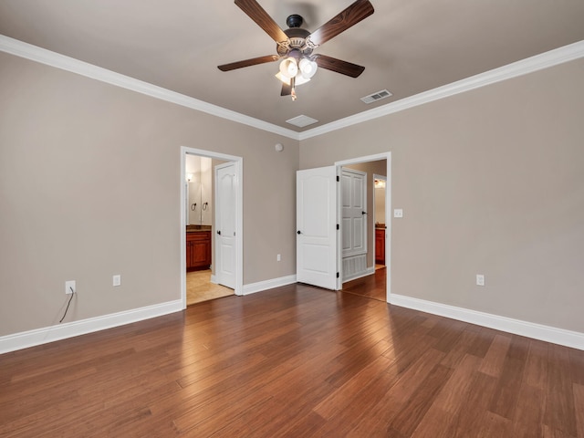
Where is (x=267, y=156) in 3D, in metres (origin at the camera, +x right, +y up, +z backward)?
(-0.43, 1.10, -4.67)

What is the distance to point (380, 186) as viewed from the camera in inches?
300

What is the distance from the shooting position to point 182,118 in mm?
3619

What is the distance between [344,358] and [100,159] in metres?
3.29

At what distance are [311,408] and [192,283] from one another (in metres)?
3.87

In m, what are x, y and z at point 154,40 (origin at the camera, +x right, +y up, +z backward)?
(-1.27, 1.65, -2.46)

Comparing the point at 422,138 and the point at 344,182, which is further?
the point at 344,182

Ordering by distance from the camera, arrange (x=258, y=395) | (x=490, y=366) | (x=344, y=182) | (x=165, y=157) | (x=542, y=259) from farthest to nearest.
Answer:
(x=344, y=182) → (x=165, y=157) → (x=542, y=259) → (x=490, y=366) → (x=258, y=395)

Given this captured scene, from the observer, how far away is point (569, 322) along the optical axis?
257 cm

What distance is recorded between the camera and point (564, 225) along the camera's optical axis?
2.62m

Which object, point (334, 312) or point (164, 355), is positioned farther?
point (334, 312)

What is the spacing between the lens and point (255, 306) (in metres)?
3.75

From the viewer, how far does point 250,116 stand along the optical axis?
4.30 meters

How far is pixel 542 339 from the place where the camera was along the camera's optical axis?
2.68 m

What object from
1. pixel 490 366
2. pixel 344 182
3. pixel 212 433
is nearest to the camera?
pixel 212 433

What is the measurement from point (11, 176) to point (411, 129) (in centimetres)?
454

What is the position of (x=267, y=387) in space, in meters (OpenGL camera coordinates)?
(-0.18, -1.25, -1.97)

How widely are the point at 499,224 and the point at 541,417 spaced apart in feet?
6.32

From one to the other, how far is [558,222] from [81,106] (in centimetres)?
509

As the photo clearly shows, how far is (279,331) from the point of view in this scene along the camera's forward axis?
2.91 meters

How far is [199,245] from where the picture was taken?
6215 mm

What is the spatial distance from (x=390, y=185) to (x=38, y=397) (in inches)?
165

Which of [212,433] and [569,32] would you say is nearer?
[212,433]
